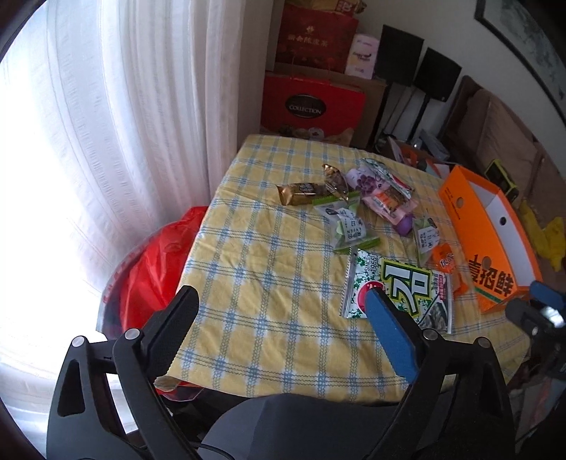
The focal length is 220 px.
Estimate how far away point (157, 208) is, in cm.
39.8
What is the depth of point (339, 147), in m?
0.376
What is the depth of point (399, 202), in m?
0.260
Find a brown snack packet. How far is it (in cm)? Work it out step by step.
Position in the image: (292, 194)
Opposite edges: (279, 196), (327, 190)
Size in the image = √((327 - 279)² + (196 - 190)²) = 48 px
Real size ≈ 6.2 cm
Depth = focal length × real size / size in the image = 220 × 6.2 / 48 = 28.4 cm
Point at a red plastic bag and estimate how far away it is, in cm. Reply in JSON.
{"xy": [150, 285], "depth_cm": 30.9}
